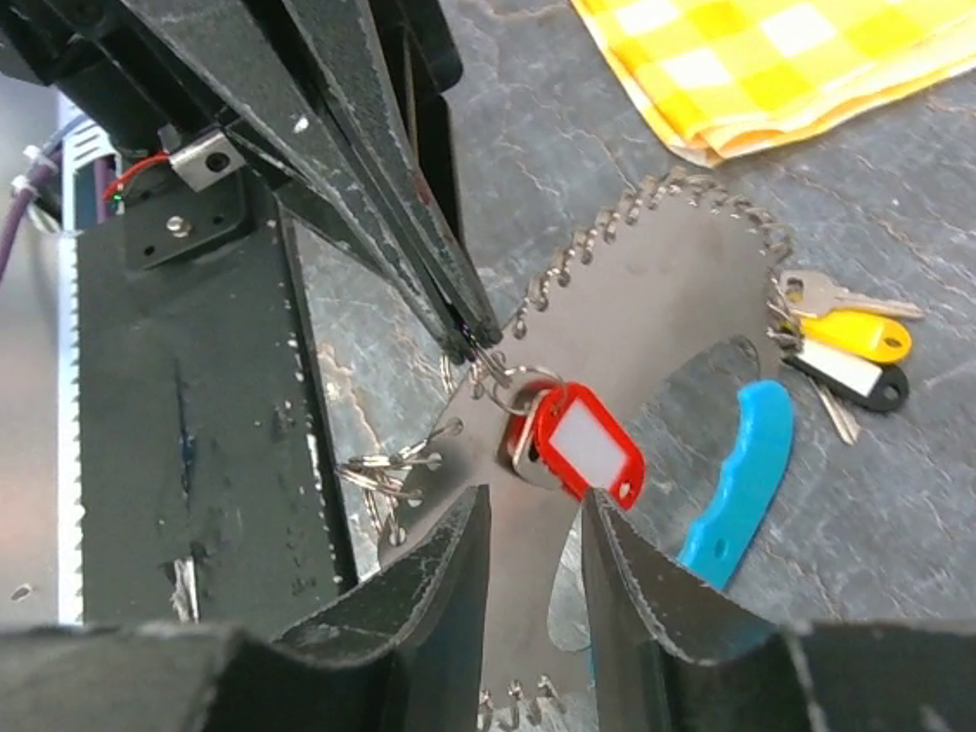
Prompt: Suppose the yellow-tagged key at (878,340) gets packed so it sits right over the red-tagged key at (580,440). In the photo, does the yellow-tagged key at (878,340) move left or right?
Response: left

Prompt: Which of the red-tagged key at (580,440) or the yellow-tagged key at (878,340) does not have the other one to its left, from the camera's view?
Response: the red-tagged key

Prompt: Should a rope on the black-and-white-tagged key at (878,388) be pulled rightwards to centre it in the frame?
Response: no

